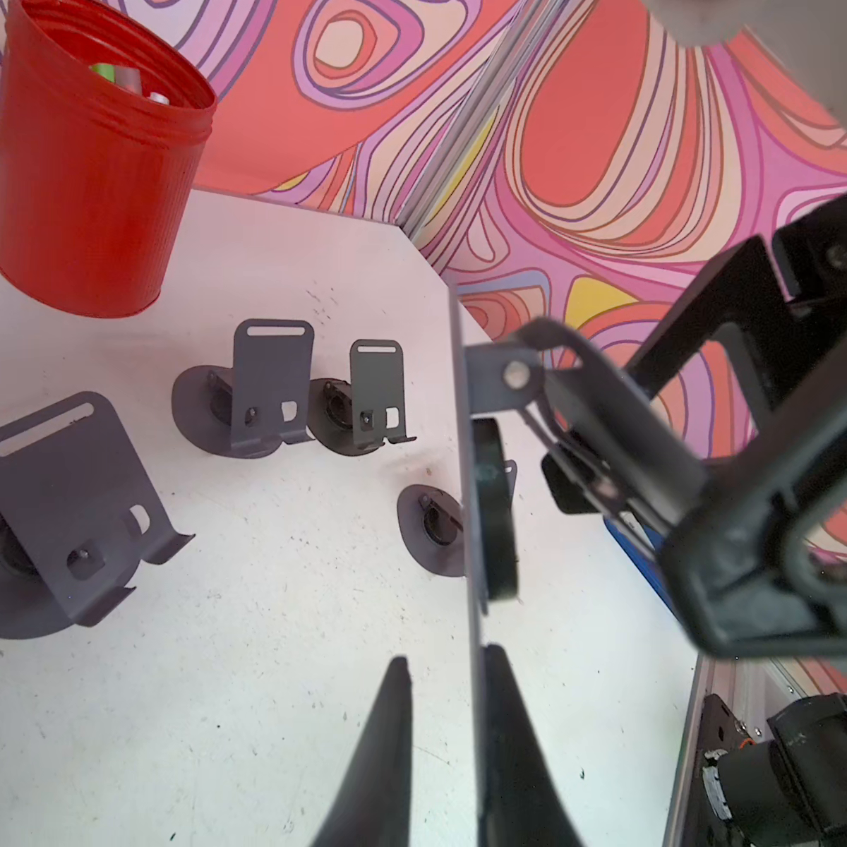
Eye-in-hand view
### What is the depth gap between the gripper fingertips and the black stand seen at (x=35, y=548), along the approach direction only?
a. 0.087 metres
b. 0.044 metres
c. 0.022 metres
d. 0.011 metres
a.

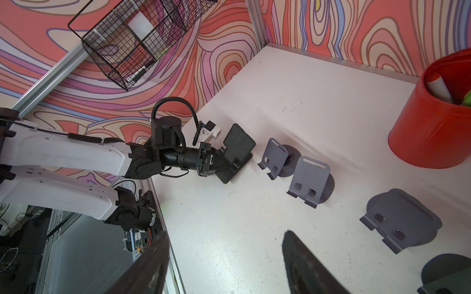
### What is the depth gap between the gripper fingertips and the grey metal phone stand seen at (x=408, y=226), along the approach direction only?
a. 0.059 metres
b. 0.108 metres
b.

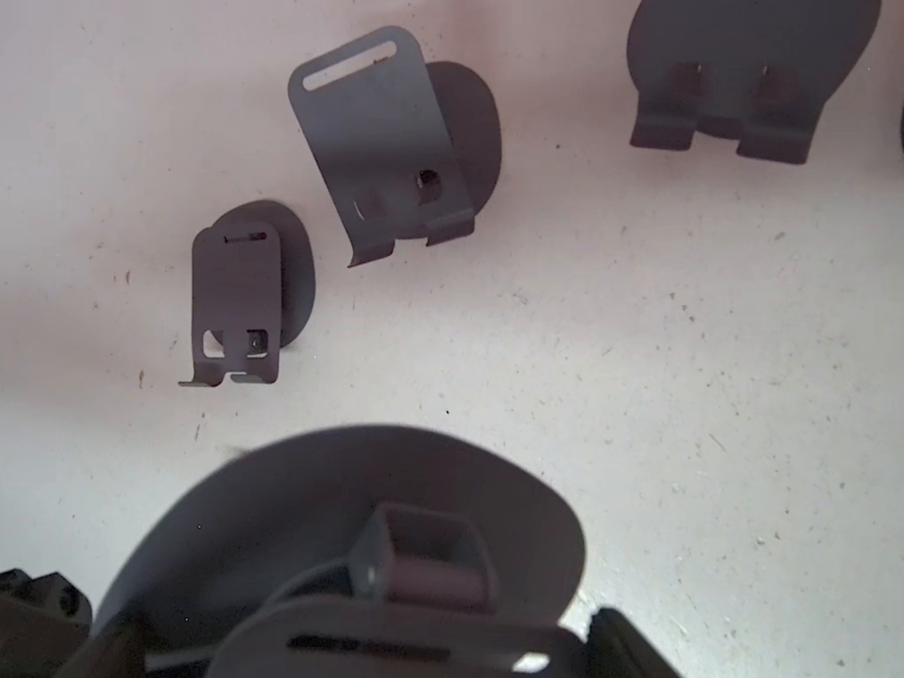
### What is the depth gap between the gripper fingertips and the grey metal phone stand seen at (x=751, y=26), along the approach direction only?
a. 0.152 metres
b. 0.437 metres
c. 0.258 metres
a.

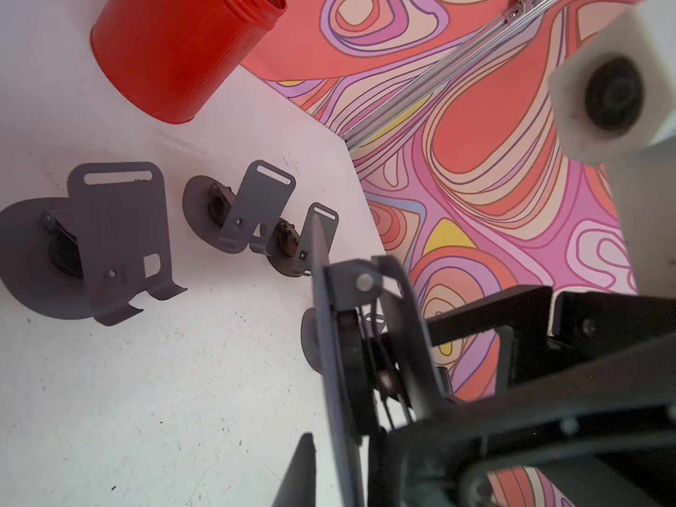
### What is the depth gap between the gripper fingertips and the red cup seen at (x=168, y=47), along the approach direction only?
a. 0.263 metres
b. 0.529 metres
a.

